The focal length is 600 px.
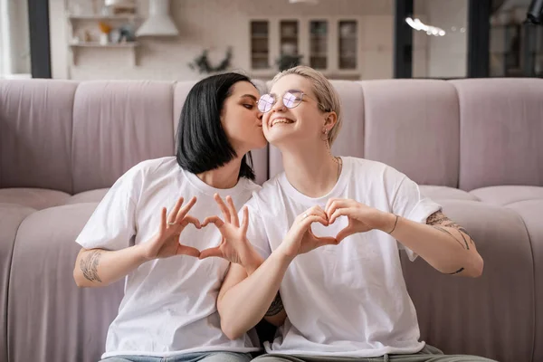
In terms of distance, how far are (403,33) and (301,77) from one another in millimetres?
2320

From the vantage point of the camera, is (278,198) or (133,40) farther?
(133,40)

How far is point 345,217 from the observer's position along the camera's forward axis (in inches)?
55.0

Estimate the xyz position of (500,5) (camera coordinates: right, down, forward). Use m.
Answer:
(1.97, -1.51, 5.14)

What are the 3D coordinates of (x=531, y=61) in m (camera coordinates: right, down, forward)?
(2.00, -0.91, 4.58)

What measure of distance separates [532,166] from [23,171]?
81.0 inches

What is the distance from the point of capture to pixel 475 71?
3.62 m

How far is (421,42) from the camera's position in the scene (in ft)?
21.8

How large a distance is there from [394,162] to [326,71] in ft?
19.1

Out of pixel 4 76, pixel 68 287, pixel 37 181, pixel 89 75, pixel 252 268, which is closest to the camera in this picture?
pixel 252 268

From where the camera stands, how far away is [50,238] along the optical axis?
169 cm

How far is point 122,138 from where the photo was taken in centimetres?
237

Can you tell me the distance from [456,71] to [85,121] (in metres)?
4.65

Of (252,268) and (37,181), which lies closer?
(252,268)

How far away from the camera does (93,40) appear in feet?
26.1

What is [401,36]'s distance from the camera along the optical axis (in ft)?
11.6

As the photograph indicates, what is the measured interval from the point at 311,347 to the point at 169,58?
23.4 ft

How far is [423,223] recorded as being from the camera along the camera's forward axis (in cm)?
130

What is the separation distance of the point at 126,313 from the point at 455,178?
157 cm

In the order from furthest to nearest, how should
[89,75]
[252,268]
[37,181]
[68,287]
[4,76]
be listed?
[89,75] → [4,76] → [37,181] → [68,287] → [252,268]

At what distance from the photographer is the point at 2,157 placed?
2352 mm

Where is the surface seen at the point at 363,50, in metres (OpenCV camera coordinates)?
(1.23, -1.74, 7.96)
